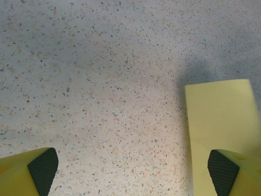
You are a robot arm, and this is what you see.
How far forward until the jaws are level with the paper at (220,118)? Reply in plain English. To be level with the paper at (220,118), the gripper must still advance 4.6 in.
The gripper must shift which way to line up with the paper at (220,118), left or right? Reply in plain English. Aligning the TCP with the paper at (220,118) requires a shift to the right.
